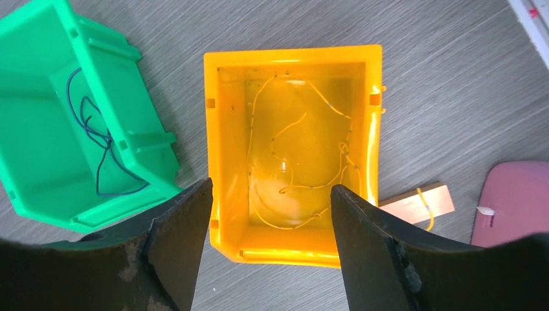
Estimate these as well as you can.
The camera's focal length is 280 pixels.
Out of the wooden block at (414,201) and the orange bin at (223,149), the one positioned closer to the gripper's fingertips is the orange bin.
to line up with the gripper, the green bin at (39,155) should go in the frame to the right.
